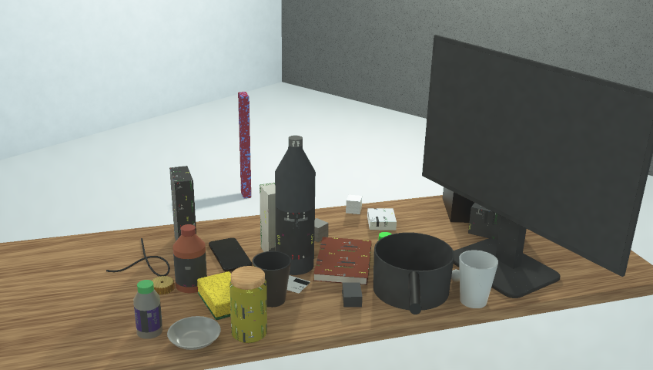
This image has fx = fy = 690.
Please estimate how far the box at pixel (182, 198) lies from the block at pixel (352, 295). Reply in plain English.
Measured in 3D, the distance from the box at pixel (182, 198) to the block at pixel (352, 295) is 45 centimetres.

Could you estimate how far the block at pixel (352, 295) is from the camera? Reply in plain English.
Measured from the camera, the block at pixel (352, 295) is 143 centimetres away.

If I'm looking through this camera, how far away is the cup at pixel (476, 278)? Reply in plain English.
The camera is separated from the cup at pixel (476, 278) by 140 centimetres.

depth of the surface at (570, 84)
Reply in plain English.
The distance from the camera to the surface at (570, 84) is 133 centimetres.

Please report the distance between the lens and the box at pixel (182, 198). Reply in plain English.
Relative to the camera, the box at pixel (182, 198) sits at a depth of 157 centimetres.

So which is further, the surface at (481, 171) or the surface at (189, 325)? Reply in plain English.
Of the surface at (481, 171) and the surface at (189, 325), the one farther from the camera is the surface at (481, 171).

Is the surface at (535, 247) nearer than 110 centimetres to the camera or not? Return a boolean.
false

